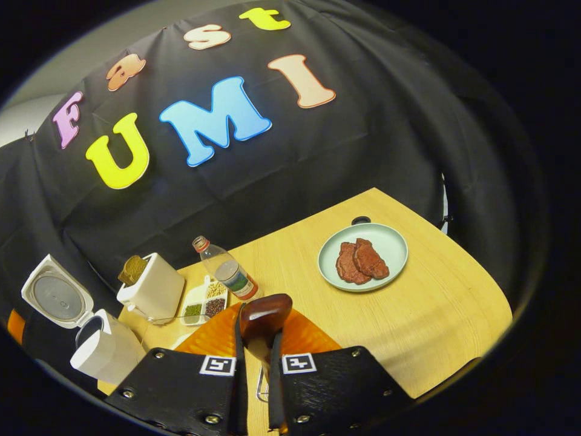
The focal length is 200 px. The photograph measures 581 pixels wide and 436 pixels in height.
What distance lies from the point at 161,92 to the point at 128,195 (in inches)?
19.95

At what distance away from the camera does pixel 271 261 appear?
53.2 centimetres

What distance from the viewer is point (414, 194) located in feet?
2.579

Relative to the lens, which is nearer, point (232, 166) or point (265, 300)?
point (265, 300)

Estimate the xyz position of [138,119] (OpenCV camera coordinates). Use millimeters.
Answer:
(-565, -453, 490)

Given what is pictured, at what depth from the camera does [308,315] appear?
338 millimetres

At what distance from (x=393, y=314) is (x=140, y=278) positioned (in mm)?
595

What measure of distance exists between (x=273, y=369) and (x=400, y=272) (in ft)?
1.185

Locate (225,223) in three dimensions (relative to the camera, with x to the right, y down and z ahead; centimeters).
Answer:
(-25.0, 2.5, 72.1)

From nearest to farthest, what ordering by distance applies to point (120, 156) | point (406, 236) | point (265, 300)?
point (265, 300) < point (406, 236) < point (120, 156)

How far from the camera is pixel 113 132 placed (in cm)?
46.7

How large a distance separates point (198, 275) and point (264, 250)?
25.8cm

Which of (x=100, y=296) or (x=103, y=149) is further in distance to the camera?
(x=100, y=296)

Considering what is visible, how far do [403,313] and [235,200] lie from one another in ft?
2.133

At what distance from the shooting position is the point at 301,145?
661 millimetres

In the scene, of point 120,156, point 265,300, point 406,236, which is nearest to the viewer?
point 265,300

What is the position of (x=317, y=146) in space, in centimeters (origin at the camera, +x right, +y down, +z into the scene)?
(10.7, -29.3, 67.0)

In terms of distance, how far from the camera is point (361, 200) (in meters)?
0.613

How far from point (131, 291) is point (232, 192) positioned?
1.662 ft

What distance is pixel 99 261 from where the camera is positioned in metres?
0.596

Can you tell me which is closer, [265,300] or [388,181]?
[265,300]

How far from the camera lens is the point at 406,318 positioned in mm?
245

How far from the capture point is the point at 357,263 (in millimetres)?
375
